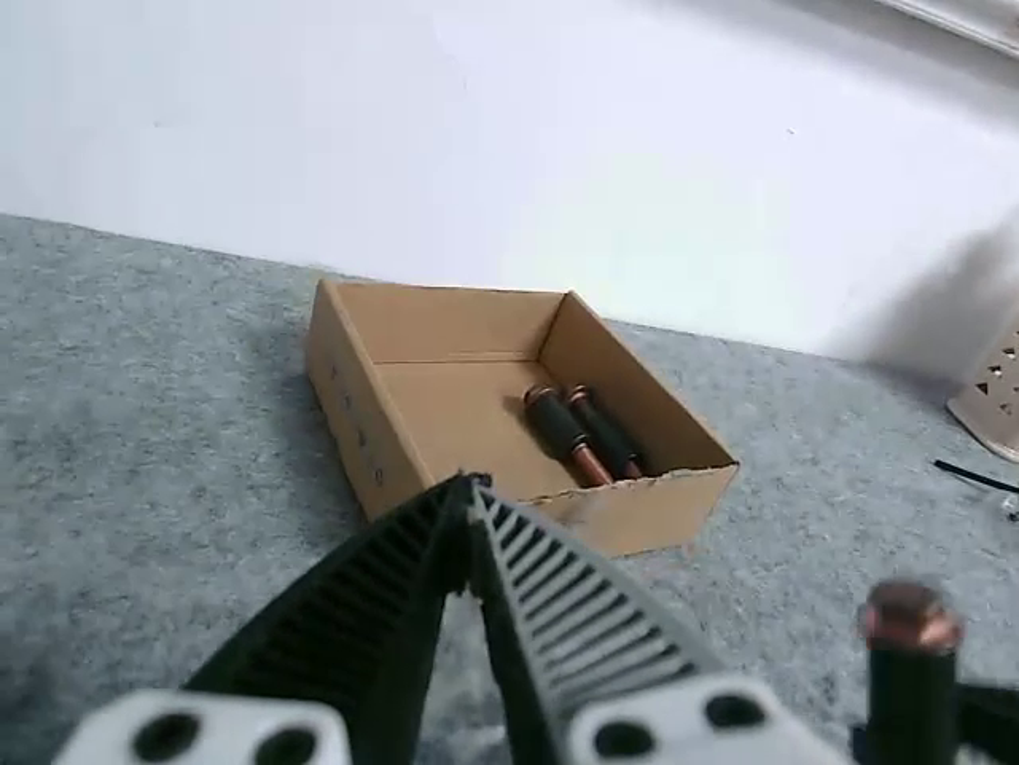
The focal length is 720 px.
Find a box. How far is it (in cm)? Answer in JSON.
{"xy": [422, 370], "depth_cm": 38.8}
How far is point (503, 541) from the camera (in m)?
0.110
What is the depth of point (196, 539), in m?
0.259
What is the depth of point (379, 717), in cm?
8.2
